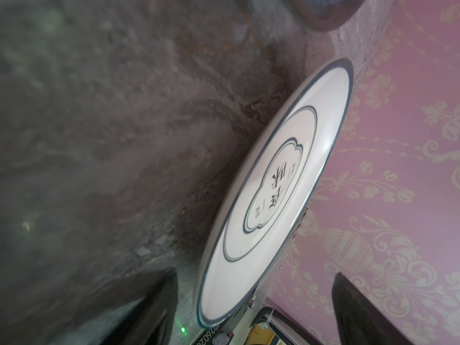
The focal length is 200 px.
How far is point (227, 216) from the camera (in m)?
0.081
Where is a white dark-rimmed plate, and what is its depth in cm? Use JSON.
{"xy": [279, 172], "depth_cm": 14.4}
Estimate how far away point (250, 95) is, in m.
0.085
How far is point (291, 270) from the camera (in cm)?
49.1
